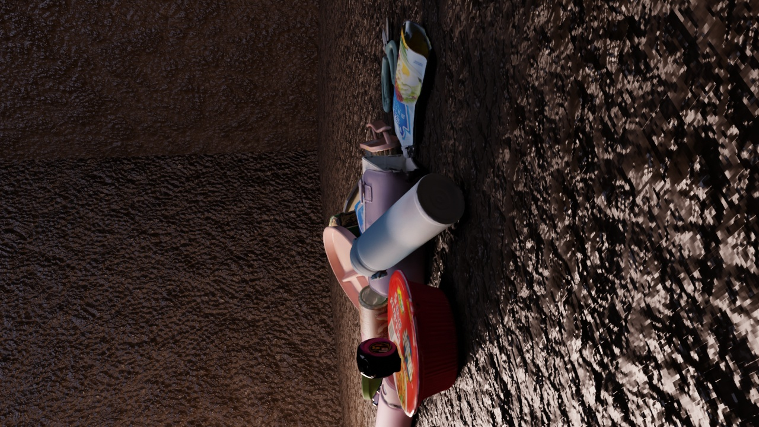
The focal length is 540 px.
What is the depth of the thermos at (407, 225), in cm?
70.0
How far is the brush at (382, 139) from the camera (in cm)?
96.0
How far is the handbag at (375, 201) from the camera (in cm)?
85.4
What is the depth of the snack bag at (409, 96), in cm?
80.5
